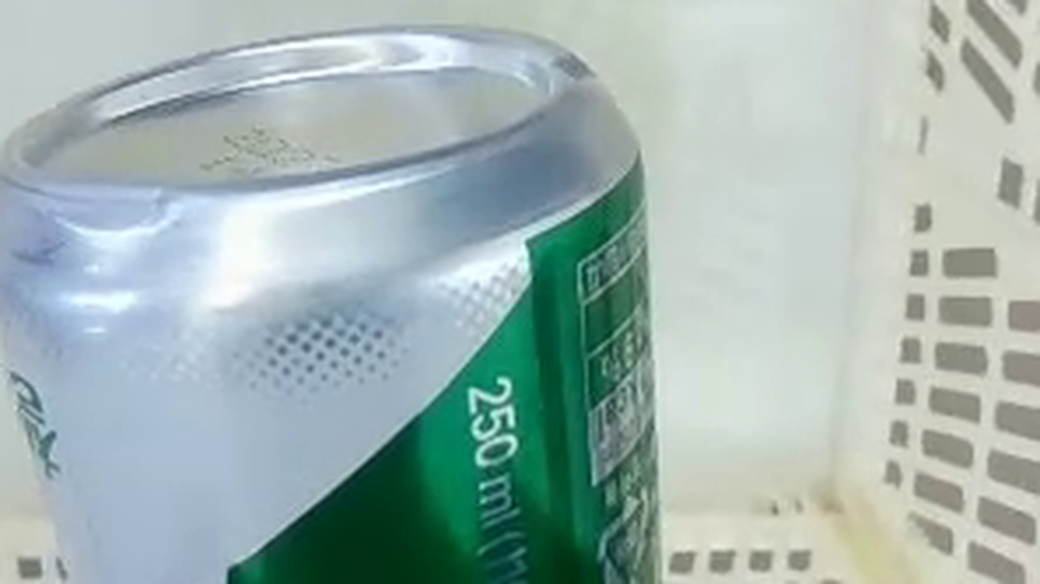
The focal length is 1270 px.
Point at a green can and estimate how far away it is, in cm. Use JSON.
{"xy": [316, 288], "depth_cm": 8.1}
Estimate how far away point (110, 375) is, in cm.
8.7
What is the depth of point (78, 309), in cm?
8.6
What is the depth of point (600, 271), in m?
0.088
